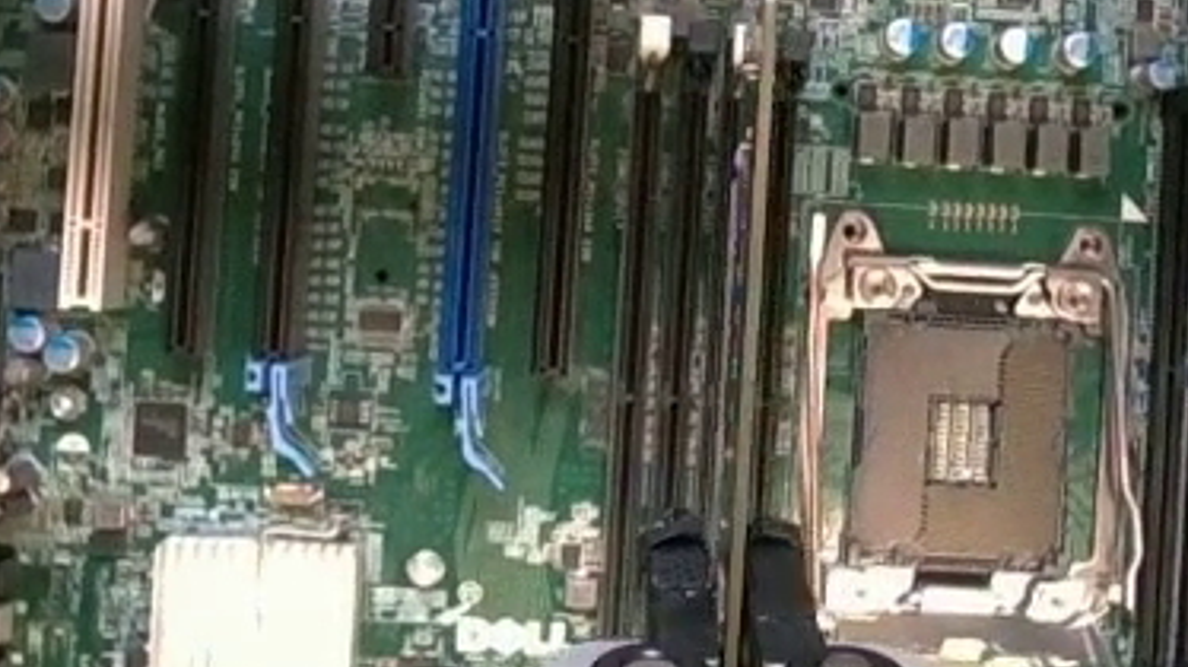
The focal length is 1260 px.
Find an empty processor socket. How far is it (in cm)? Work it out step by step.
Position in the image: (964, 430)
Edges: (952, 562), (971, 325)
Apparent span = sqrt((971 - 952)**2 + (562 - 325)**2) = 238 px
True span ~ 5.5 cm
Depth = focal length * true span / apparent span = 1260 * 5.5 / 238 = 29.1 cm
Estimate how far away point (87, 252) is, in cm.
26.6
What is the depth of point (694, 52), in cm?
27.2
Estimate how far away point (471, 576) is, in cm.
28.3
